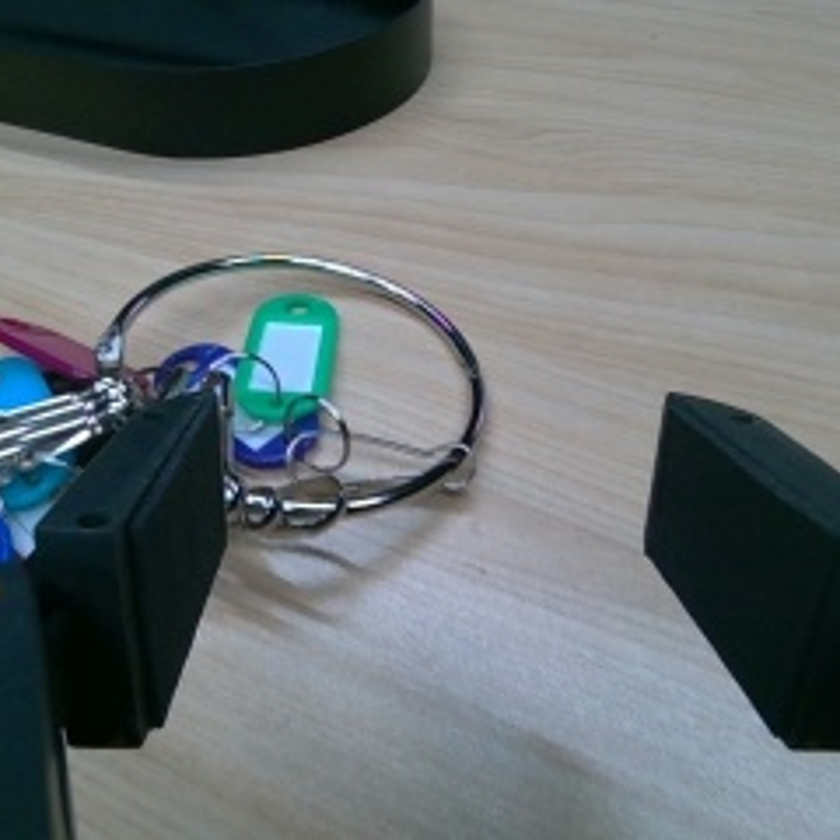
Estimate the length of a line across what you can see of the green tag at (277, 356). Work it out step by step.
Physical span ≈ 2.1 cm
Opposite edges: (247, 351), (333, 365)
Span in pixels = sqrt((333 - 247)^2 + (365 - 351)^2) = 87 px
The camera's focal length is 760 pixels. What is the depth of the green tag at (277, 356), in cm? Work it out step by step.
Distance from the camera = focal length * physical span / span in pixels = 760 * 2.1 / 87 = 18.3 cm
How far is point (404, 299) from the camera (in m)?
0.20
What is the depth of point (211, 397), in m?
0.10
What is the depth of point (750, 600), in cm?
8.0
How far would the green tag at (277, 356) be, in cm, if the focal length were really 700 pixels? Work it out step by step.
Distance from the camera = focal length * physical span / span in pixels = 700 * 2.1 / 87 = 16.9 cm
